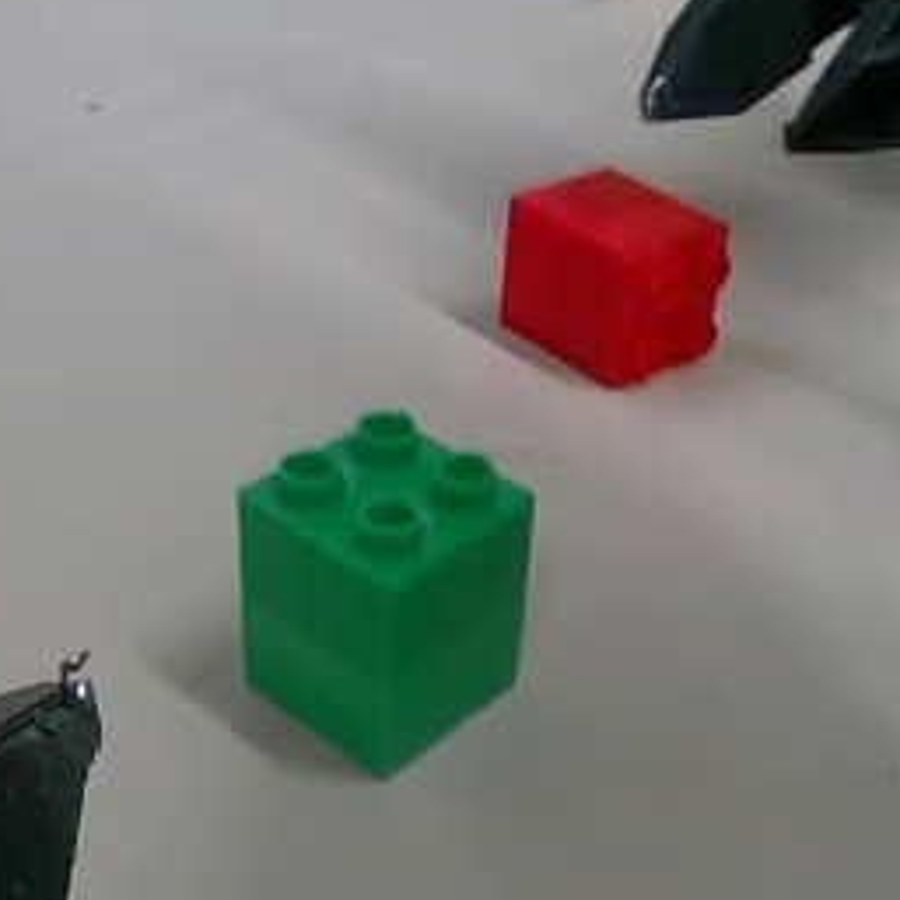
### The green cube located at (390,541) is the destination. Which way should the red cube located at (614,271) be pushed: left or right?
left

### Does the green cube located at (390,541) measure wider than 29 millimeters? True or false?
true

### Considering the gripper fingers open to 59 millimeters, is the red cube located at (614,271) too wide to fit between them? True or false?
false

